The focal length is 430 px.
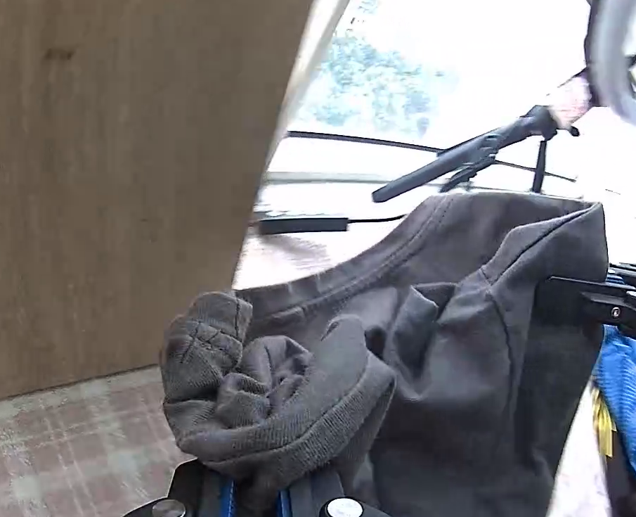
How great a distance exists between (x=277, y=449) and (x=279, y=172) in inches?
10.85

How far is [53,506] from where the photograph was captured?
0.129 metres

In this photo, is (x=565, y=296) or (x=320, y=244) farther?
(x=320, y=244)

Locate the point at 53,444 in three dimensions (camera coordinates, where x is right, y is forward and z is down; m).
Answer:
(-0.111, 0.146, 0.077)

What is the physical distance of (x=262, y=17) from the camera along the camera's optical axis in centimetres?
15.2

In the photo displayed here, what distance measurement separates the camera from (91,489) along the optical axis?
0.141m

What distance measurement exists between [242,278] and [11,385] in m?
0.144

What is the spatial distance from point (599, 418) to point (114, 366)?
42.4cm

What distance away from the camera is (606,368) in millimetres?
373

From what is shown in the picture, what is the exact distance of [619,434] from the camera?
32.3 cm

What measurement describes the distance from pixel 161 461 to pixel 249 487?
0.371 ft

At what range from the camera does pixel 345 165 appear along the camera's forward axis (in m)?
0.377

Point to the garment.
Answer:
(463,367)

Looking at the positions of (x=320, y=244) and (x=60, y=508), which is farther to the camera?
(x=320, y=244)

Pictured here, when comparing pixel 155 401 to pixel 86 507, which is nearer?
pixel 86 507

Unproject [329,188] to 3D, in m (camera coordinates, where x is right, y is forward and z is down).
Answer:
(0.011, 0.354, -0.058)

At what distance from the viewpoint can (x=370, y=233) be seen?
33.8cm

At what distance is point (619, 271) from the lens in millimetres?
174
